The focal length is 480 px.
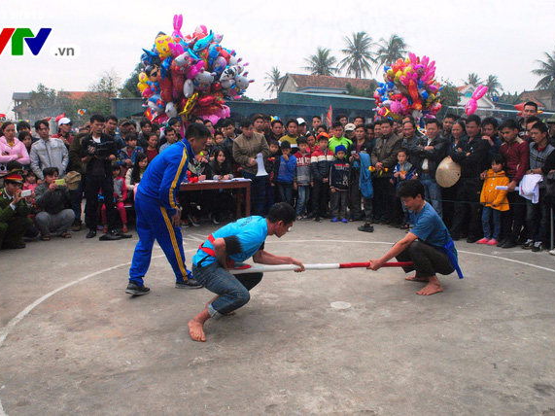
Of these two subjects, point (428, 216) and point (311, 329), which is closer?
point (311, 329)

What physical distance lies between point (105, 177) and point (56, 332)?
4.02 metres

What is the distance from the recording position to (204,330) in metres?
4.09

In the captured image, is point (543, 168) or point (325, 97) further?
point (325, 97)

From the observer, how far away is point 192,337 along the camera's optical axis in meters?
3.86

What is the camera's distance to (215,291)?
3.97 m

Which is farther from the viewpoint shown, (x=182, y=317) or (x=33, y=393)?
(x=182, y=317)

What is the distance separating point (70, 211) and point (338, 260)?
14.8 feet

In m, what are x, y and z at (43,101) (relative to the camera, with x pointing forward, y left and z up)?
(54.00, 26.51, 12.05)

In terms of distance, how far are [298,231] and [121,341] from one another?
470cm

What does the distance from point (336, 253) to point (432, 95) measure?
22.0ft

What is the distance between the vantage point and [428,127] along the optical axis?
8.00 metres

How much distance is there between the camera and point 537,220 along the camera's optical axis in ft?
23.2

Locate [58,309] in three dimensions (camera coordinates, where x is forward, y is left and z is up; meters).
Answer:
(4.56, 2.09, -0.97)

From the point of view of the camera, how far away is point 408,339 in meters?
3.85

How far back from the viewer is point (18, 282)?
5420mm

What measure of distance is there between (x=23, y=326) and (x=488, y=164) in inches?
263

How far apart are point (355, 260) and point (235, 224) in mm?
2744

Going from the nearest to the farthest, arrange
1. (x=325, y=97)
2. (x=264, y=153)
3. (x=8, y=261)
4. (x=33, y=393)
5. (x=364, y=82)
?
(x=33, y=393)
(x=8, y=261)
(x=264, y=153)
(x=325, y=97)
(x=364, y=82)

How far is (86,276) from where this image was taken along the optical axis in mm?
5610

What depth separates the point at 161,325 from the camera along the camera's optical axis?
419 centimetres

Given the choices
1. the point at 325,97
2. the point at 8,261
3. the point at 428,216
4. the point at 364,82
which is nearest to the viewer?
the point at 428,216

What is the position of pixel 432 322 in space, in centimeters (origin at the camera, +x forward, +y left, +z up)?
(423, -138, -102)
